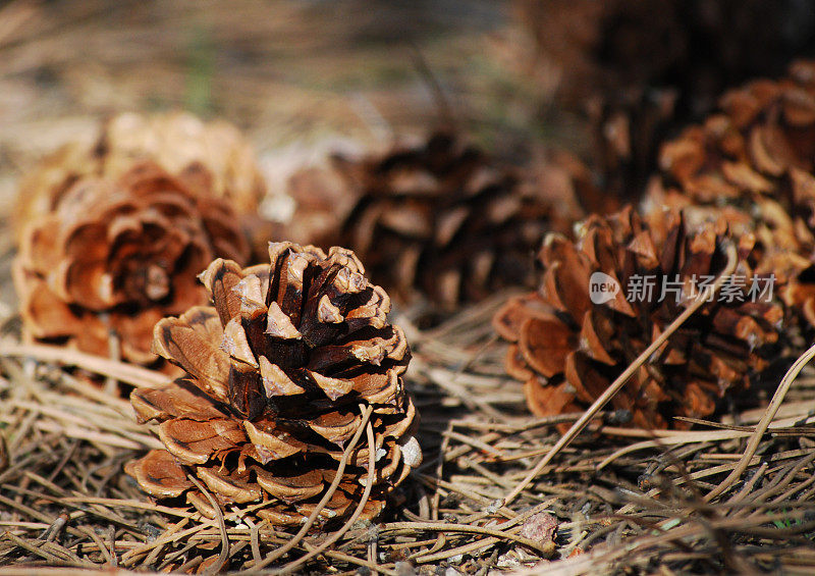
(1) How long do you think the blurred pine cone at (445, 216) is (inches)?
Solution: That's around 3.3in.
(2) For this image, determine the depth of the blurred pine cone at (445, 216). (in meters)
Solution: Roughly 0.266m.
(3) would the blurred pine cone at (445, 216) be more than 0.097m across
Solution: no
